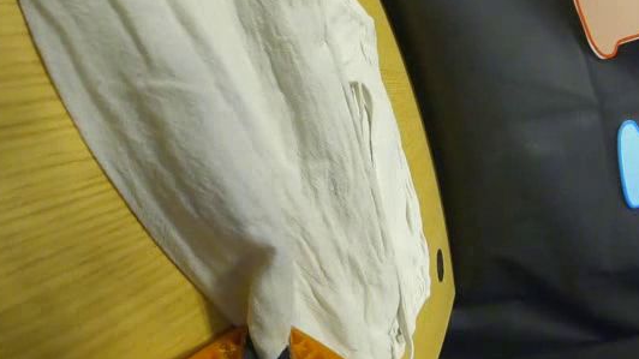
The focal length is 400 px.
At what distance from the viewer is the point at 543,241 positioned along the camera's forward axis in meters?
0.650

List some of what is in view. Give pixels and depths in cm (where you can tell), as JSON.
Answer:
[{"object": "wall", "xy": [565, 124], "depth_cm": 57.1}, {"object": "trousers", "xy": [204, 40]}]

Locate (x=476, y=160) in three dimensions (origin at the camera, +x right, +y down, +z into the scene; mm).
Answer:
(289, -37, 665)

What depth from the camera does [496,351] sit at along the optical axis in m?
0.756

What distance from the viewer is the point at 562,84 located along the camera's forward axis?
0.552 meters

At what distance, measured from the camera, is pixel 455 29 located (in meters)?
0.601

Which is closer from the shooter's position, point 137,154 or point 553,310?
point 137,154

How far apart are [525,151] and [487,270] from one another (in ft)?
0.934

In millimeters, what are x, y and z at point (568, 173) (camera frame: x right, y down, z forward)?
(457, -8, 593)

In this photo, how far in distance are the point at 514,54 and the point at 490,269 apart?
46.7 centimetres

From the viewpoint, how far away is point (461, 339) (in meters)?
0.779

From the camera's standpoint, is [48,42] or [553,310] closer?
[48,42]

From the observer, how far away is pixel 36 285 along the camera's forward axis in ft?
0.227

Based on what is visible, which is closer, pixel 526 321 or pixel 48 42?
pixel 48 42

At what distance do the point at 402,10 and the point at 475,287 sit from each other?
2.096ft

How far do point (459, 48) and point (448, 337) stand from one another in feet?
2.273

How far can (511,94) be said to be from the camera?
0.597 m

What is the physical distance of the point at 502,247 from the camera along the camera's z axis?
694mm
